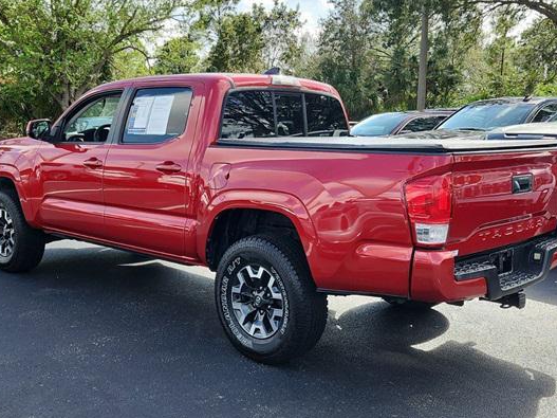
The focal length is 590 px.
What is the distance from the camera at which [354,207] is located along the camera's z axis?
3.35 meters

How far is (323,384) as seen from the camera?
362cm

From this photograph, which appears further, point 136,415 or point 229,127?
point 229,127

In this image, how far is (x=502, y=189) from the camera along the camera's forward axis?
11.4 ft

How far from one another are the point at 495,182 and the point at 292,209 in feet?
3.89

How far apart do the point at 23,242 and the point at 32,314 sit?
124 cm

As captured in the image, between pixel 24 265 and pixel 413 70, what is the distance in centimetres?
3402

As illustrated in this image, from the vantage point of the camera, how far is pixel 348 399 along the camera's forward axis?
3.43 m

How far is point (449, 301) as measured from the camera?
3.28 m

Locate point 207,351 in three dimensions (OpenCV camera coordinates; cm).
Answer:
(-49, 99, 412)

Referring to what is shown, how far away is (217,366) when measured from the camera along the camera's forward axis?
387 centimetres

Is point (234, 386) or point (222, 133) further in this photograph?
point (222, 133)

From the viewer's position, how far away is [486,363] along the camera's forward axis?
3.96 metres

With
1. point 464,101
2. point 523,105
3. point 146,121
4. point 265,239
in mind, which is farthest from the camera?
point 464,101

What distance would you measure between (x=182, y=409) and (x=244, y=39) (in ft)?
118

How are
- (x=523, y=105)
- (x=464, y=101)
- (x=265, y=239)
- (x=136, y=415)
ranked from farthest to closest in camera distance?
(x=464, y=101) → (x=523, y=105) → (x=265, y=239) → (x=136, y=415)

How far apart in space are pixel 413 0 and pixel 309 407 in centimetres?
2099

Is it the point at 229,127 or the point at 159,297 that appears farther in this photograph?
the point at 159,297

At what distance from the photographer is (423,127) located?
1157 centimetres

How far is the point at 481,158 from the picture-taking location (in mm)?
3256

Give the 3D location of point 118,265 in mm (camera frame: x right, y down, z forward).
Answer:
(-1760, 617, 6530)

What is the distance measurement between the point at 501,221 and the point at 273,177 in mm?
1398

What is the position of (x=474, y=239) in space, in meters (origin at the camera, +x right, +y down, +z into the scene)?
(1.10, 0.17, 3.36)
